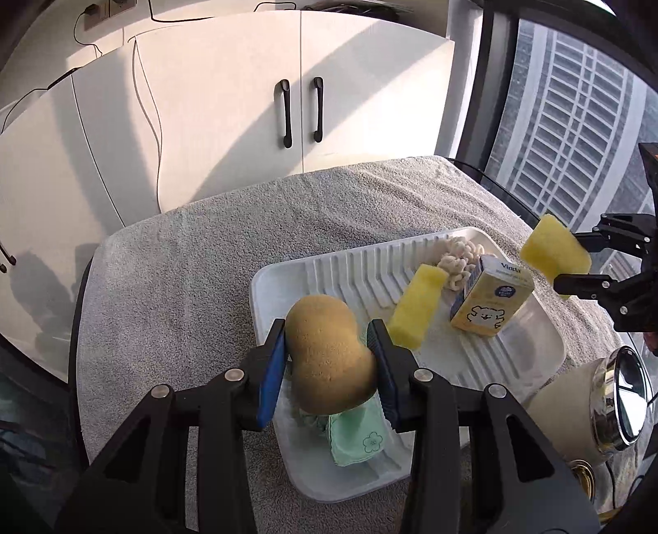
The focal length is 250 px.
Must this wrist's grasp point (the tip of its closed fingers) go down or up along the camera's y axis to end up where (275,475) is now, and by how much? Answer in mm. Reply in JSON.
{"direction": "down", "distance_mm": 120}

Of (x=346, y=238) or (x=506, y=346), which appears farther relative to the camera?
(x=346, y=238)

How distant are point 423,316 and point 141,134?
0.457 m

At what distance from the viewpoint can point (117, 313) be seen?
21.0 centimetres

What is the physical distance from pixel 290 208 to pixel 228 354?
0.208 metres

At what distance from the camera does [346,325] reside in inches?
4.14

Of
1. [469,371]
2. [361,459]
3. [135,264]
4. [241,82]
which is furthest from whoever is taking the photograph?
[241,82]

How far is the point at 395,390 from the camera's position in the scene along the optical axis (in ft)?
0.239

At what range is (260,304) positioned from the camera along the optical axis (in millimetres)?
199

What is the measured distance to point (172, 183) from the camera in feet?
1.244

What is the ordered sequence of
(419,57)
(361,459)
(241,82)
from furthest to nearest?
(419,57), (241,82), (361,459)

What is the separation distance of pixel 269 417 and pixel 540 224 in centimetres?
22.9

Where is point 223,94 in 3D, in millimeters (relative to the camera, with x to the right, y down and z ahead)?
(-165, -269, 317)

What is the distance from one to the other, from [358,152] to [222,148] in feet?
0.944

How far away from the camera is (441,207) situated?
0.346 m

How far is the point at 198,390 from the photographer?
0.071m

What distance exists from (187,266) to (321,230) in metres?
0.166

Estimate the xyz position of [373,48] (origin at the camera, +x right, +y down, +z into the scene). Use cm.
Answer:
(8.8, -40.5, 34.6)

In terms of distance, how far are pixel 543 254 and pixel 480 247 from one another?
3.83 inches

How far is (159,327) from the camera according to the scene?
0.684ft

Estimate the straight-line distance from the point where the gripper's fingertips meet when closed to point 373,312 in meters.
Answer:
0.110

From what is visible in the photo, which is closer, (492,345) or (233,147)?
(492,345)

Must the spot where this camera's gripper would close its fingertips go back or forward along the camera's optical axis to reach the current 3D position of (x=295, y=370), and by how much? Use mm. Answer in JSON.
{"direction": "back", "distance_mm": 37}

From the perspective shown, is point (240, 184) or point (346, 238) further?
point (240, 184)

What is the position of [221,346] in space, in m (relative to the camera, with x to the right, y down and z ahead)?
(-0.093, 0.074, 0.203)

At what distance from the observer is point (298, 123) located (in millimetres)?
414

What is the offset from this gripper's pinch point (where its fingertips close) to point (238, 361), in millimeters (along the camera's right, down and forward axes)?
(-75, 50, 64)
